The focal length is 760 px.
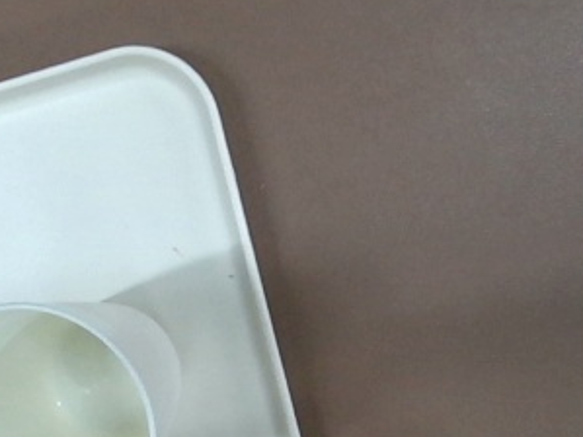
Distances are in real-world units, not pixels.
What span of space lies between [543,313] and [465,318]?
0.029 m

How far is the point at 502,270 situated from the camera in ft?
0.942

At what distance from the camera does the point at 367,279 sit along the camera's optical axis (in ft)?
0.953

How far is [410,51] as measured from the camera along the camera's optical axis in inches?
11.35

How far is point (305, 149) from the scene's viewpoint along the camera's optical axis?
0.291 meters

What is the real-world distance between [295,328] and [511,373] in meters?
0.084

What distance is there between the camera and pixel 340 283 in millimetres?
291

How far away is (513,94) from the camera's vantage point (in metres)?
0.286

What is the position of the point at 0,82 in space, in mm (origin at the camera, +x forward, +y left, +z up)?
(289, 113, 53)

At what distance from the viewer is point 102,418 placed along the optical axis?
0.297 meters

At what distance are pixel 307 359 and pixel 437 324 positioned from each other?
52mm

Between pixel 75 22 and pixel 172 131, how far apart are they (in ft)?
0.193

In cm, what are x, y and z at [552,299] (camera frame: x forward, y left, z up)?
(28.6, -9.8, -3.1)

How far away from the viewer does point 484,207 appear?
28.7cm

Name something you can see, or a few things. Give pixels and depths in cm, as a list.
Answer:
- cup (32, 430): 29.4 cm
